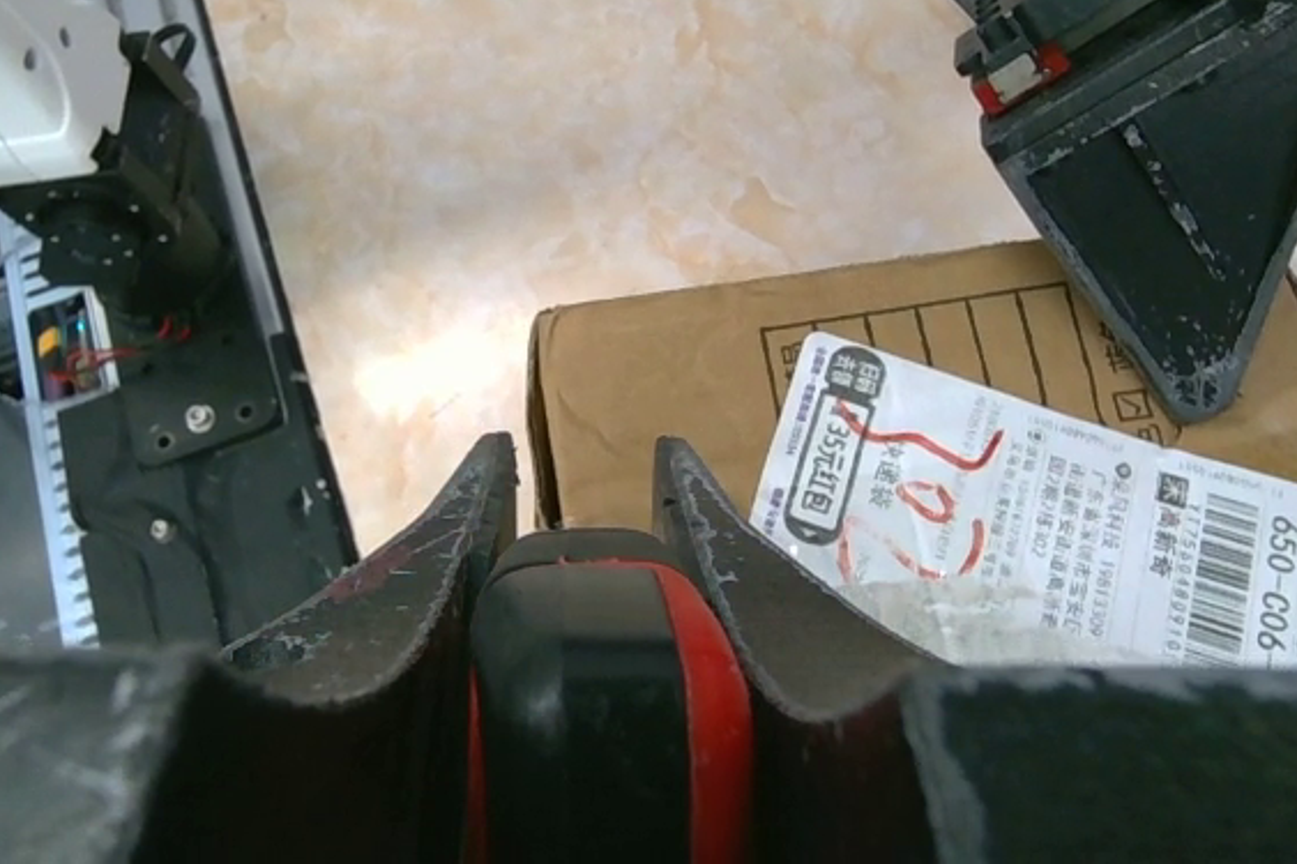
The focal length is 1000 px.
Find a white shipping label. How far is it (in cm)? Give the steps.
Location: (1153, 551)
Opposite edges: (1036, 635), (1102, 429)
Span in the image = sqrt((1102 - 1036)^2 + (635 - 429)^2) = 216 px
True span: about 4.9 cm
Depth = focal length * true span / span in the image = 1000 * 4.9 / 216 = 22.7 cm
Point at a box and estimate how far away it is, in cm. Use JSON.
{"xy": [671, 362], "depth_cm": 23.2}
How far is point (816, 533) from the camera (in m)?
0.21
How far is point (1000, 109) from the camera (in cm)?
20.9
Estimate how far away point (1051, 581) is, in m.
0.21
